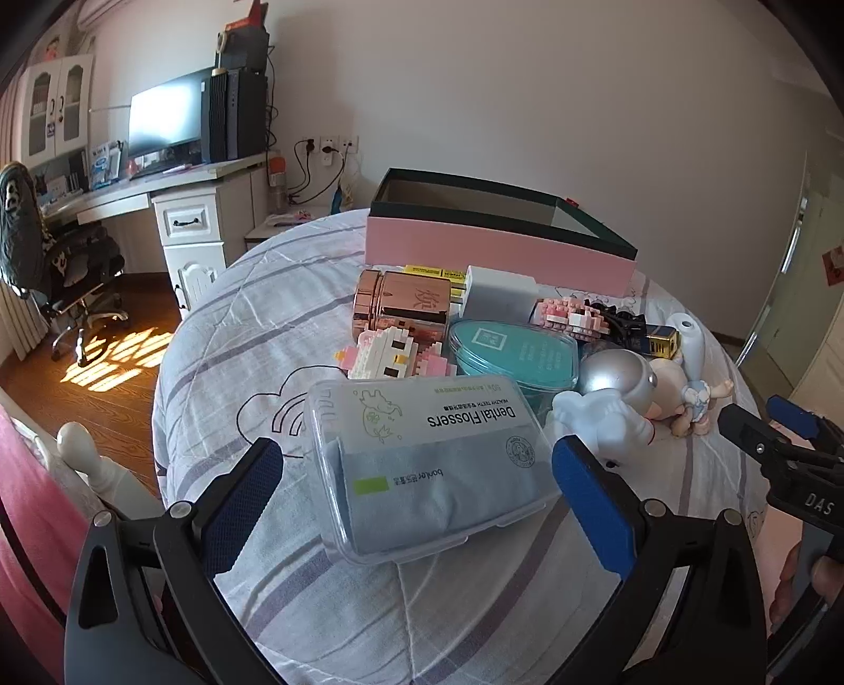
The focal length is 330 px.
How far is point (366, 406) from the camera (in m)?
0.101
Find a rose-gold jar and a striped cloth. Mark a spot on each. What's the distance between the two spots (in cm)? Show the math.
Rose-gold jar: at (414, 303), depth ≈ 18.1 cm
Striped cloth: at (499, 607), depth ≈ 8.4 cm
Gap across the image ≈ 12.0 cm
Depth gap = 18.1 − 8.4 = 9.7 cm
Straight-line distance = √(gap across the image² + depth gap²) = √(12.0² + 9.7²) = 15.4 cm
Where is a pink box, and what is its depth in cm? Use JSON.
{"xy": [429, 219], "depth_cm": 26.9}
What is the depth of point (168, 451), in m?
0.124
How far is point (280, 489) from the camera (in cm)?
11.5
